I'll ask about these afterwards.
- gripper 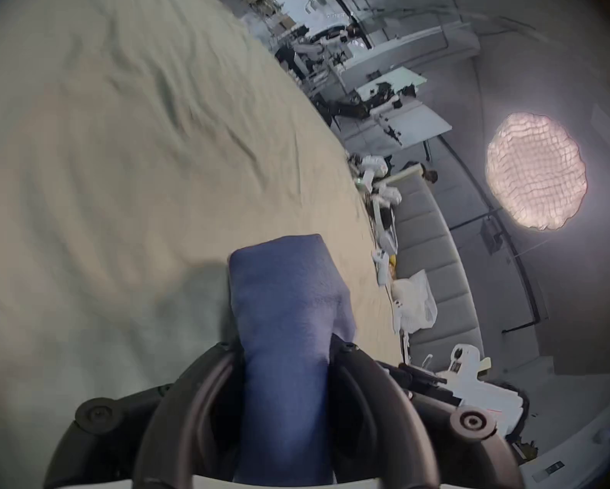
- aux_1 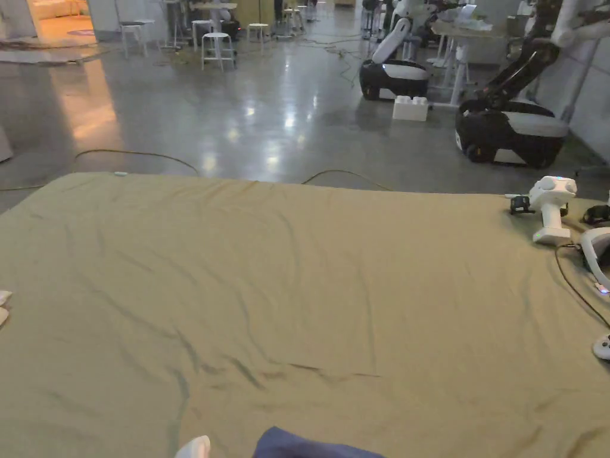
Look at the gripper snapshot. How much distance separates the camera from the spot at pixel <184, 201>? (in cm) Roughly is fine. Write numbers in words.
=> Fifteen centimetres
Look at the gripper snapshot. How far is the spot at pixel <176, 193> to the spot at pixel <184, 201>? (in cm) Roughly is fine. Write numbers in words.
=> One centimetre
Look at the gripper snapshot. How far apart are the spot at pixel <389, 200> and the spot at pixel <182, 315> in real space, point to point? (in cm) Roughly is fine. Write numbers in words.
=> One hundred eighteen centimetres
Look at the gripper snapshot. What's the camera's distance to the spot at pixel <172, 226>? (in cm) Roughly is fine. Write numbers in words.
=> Fourteen centimetres
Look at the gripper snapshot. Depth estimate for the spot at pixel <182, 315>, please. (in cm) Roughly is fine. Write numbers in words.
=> Thirteen centimetres
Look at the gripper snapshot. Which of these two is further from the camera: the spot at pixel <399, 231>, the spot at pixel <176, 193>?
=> The spot at pixel <399, 231>
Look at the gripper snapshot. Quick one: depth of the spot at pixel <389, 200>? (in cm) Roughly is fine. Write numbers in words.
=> One hundred thirteen centimetres
